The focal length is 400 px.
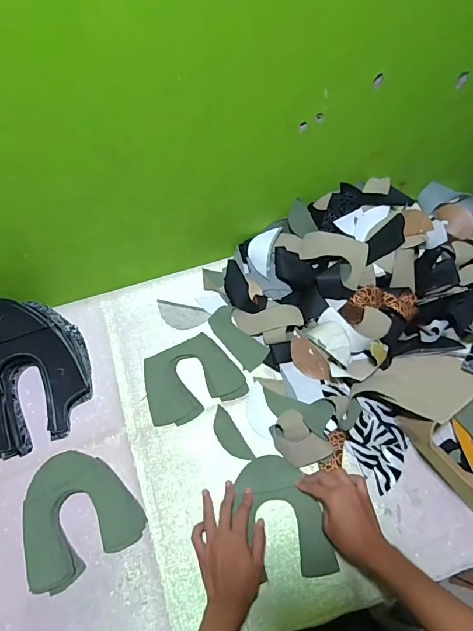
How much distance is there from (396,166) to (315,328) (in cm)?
35.0

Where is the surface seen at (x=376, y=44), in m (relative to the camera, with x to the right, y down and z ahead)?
(0.180, -0.350, 0.510)

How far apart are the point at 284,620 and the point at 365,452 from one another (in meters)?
0.252

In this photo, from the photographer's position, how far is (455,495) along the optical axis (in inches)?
23.23

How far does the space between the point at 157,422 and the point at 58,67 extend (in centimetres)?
49.8

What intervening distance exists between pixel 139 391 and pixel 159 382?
0.128 ft

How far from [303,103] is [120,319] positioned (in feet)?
1.568

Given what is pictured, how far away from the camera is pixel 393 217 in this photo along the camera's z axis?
68.6 cm

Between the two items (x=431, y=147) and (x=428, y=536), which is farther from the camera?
(x=431, y=147)

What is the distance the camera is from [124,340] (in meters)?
0.726

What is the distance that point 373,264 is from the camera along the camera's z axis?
68.0cm

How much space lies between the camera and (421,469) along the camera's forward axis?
0.610 metres

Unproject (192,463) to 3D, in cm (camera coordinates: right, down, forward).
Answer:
(-6.9, 23.3, 62.4)

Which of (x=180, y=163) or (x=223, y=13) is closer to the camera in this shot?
(x=223, y=13)

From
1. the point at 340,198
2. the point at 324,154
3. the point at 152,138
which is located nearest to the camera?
the point at 152,138

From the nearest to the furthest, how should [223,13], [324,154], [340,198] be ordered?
1. [223,13]
2. [324,154]
3. [340,198]

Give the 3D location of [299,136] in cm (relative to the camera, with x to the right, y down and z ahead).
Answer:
(9.6, -27.2, 60.0)

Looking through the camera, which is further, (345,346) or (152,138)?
(345,346)

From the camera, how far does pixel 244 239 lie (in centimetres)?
76.2

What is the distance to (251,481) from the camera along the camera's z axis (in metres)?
0.605

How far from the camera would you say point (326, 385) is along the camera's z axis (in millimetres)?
670

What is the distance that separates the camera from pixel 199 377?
0.685 meters

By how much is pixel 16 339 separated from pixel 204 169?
0.407 meters
